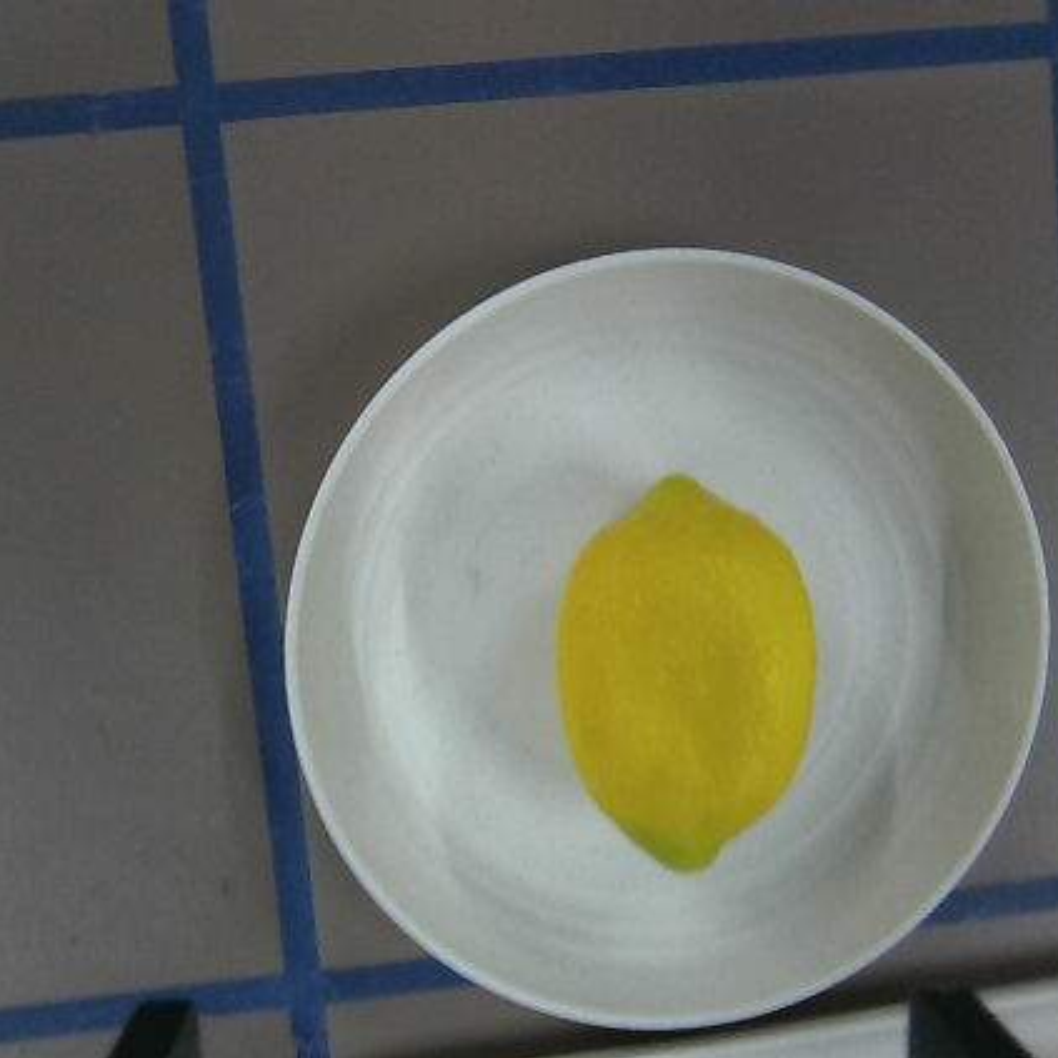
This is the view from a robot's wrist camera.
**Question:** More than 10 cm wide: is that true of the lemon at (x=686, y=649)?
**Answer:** No.

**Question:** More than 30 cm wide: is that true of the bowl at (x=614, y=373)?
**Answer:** No.

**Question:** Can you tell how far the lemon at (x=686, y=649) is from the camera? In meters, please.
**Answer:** 0.262 m.

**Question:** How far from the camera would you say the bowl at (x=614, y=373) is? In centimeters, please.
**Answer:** 31.0 cm.

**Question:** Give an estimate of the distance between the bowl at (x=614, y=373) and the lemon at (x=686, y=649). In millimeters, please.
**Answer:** 86 mm.

